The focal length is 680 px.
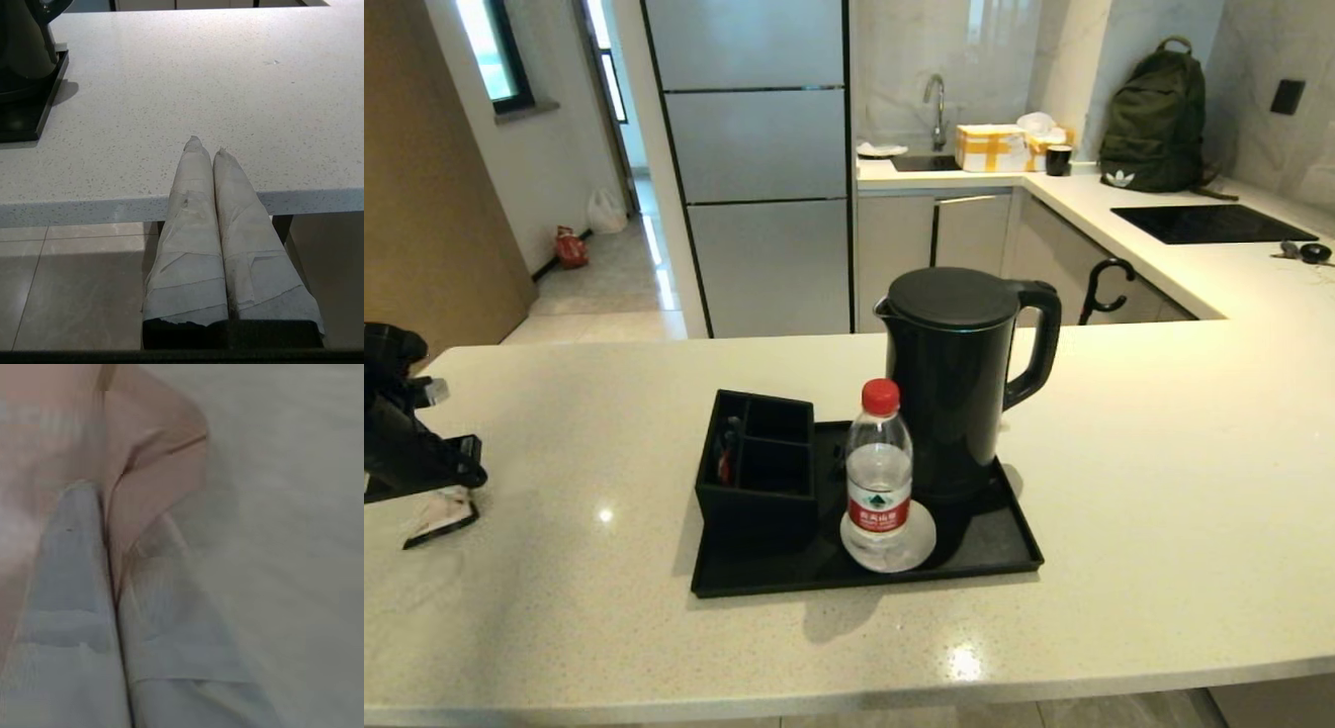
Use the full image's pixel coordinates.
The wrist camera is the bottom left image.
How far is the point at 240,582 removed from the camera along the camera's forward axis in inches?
6.62

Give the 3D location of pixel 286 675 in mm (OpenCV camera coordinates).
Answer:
(25, 32, 179)

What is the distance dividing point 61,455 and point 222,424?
4.2cm

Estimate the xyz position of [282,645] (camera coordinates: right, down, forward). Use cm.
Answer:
(2.4, 2.4, 17.6)

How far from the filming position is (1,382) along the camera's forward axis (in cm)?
12.5

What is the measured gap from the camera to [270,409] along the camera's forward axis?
15.5cm

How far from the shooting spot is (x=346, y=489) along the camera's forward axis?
165 mm

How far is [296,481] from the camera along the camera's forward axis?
0.162 metres

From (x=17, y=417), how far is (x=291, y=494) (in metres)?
0.068

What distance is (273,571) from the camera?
0.169 meters

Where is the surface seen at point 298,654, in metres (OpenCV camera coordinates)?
(0.028, 0.027, 0.178)

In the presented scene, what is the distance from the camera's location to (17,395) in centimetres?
12.5

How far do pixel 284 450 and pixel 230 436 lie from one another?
0.013 meters

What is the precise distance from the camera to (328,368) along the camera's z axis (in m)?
0.155

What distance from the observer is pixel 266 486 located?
0.161 m

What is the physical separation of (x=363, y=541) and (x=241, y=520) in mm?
30
